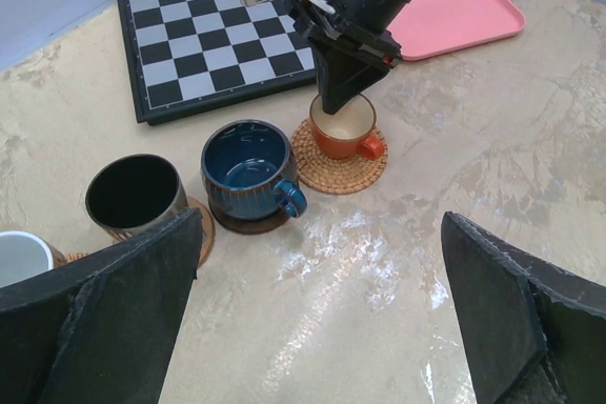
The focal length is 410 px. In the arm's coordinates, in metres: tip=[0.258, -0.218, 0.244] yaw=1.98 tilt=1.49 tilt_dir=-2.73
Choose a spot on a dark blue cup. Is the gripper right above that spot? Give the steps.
Dark blue cup: pixel (248, 166)
Spot straight below the gripper: (327, 354)
Gap right in the picture ≈ -0.082 m
Gap up in the picture ≈ 0.168 m
Picture right, in the arm's axes = (cos(yaw), sin(yaw)) = (cos(1.98), sin(1.98)) = (-0.398, 0.917)
Picture up, in the arm's axes = (-sin(yaw), cos(yaw)) = (-0.917, -0.398)
Move = gap right × picture right + gap up × picture up = -0.082 × (-0.398, 0.917) + 0.168 × (-0.917, -0.398) = (-0.121, -0.142) m
New position = tip + move = (0.258, -0.218) + (-0.121, -0.142) = (0.137, -0.360) m
Length of the move = √((-0.121)² + (-0.142)²) = 0.187 m
Lined up (within 0.02 m)? 0.187 ≥ 0.02, so no
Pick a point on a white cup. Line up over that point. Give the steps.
White cup: pixel (26, 256)
Spot straight below the gripper: (327, 354)
Gap right in the picture ≈ -0.214 m
Gap up in the picture ≈ 0.046 m
Picture right, in the arm's axes = (cos(yaw), sin(yaw)) = (cos(1.98), sin(1.98)) = (-0.398, 0.917)
Picture up, in the arm's axes = (-sin(yaw), cos(yaw)) = (-0.917, -0.398)
Move = gap right × picture right + gap up × picture up = -0.214 × (-0.398, 0.917) + 0.046 × (-0.917, -0.398) = (0.043, -0.215) m
New position = tip + move = (0.258, -0.218) + (0.043, -0.215) = (0.301, -0.433) m
Length of the move = √(0.043² + (-0.215)²) = 0.219 m
Lined up to begin with (within 0.02 m)? 0.219 ≥ 0.02, so no
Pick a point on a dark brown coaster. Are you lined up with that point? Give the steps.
Dark brown coaster: pixel (256, 227)
Spot straight below the gripper: (327, 354)
Gap right in the picture ≈ -0.069 m
Gap up in the picture ≈ 0.107 m
Picture right, in the arm's axes = (cos(yaw), sin(yaw)) = (cos(1.98), sin(1.98)) = (-0.398, 0.917)
Picture up, in the arm's axes = (-sin(yaw), cos(yaw)) = (-0.917, -0.398)
Move = gap right × picture right + gap up × picture up = -0.069 × (-0.398, 0.917) + 0.107 × (-0.917, -0.398) = (-0.071, -0.106) m
New position = tip + move = (0.258, -0.218) + (-0.071, -0.106) = (0.187, -0.324) m
Length of the move = √((-0.071)² + (-0.106)²) = 0.128 m
Lined up (within 0.02 m)? 0.128 ≥ 0.02, so no
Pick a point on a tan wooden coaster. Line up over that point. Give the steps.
Tan wooden coaster: pixel (344, 177)
Spot straight below the gripper: (327, 354)
Gap right in the picture ≈ 0.014 m
Gap up in the picture ≈ 0.166 m
Picture right, in the arm's axes = (cos(yaw), sin(yaw)) = (cos(1.98), sin(1.98)) = (-0.398, 0.917)
Picture up, in the arm's axes = (-sin(yaw), cos(yaw)) = (-0.917, -0.398)
Move = gap right × picture right + gap up × picture up = 0.014 × (-0.398, 0.917) + 0.166 × (-0.917, -0.398) = (-0.158, -0.053) m
New position = tip + move = (0.258, -0.218) + (-0.158, -0.053) = (0.100, -0.271) m
Length of the move = √((-0.158)² + (-0.053)²) = 0.167 m
Lined up to begin with (within 0.02 m)? 0.167 ≥ 0.02, so no
